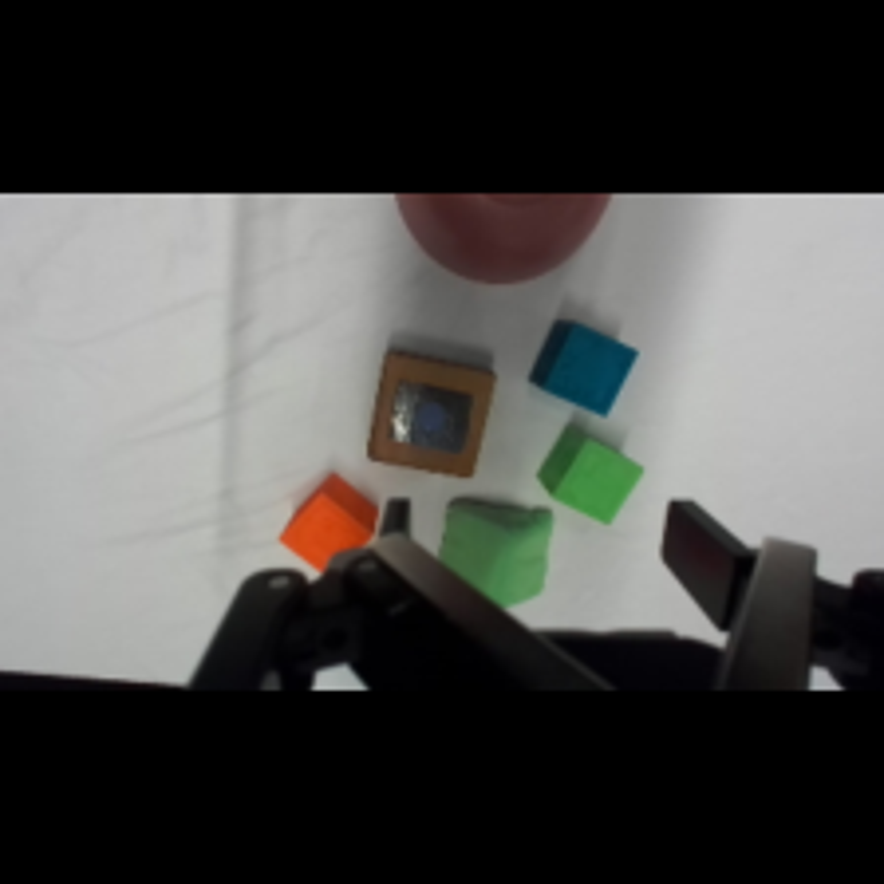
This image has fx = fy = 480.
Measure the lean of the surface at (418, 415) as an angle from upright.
Approx. 90°
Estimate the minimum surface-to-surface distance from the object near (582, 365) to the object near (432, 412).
Approx. 1.3 in
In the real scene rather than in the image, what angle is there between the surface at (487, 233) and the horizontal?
Approx. 11°
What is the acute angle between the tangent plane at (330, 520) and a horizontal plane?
Approx. 1°
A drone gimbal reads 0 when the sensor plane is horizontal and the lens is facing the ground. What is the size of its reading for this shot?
Approx. 14°
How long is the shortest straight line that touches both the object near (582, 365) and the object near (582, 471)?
Approx. 0.7 in
